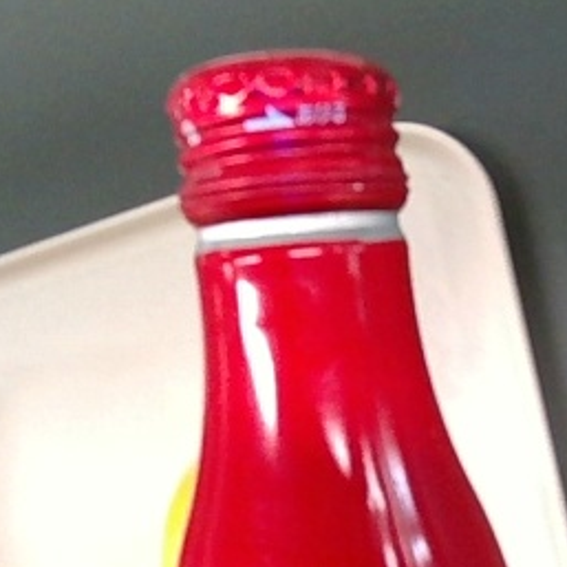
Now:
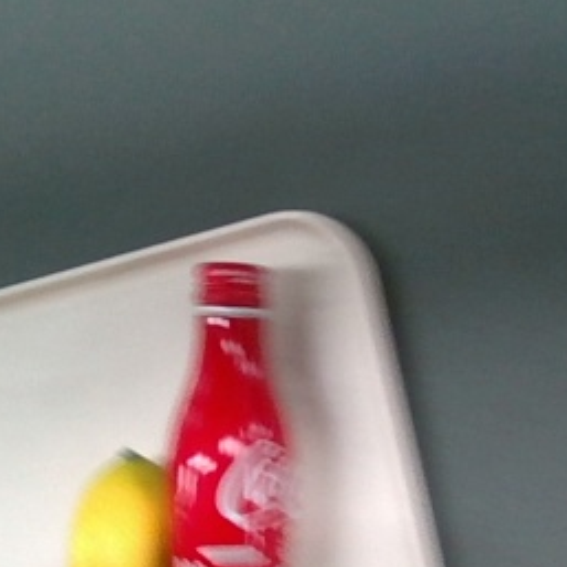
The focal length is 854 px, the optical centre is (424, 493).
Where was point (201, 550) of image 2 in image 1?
hidden
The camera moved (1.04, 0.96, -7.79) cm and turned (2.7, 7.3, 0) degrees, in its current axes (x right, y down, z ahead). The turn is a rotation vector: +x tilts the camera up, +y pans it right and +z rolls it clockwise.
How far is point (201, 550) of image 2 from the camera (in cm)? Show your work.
Match in image 1: hidden, so can't triangulate
Depth by eye ~ 34.8 cm
